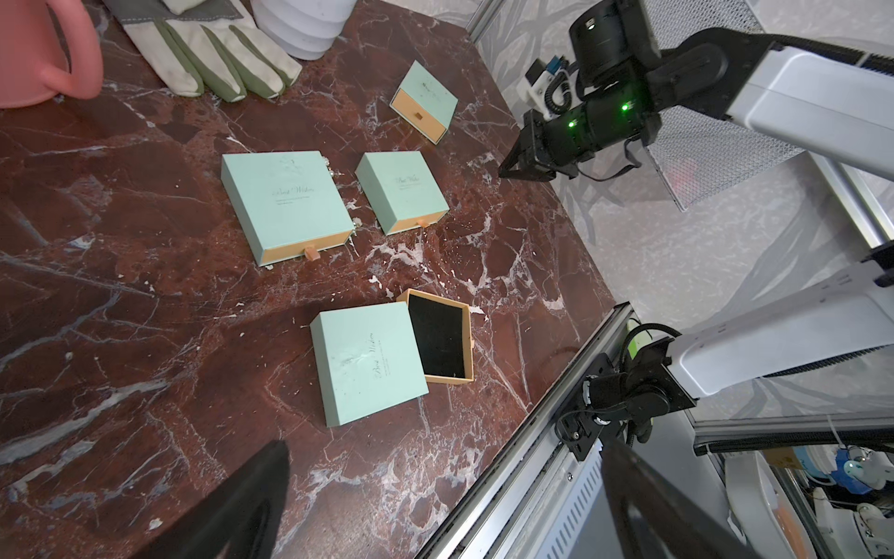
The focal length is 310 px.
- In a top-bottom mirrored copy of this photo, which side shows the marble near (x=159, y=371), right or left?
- Left
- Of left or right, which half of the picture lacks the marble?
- Right
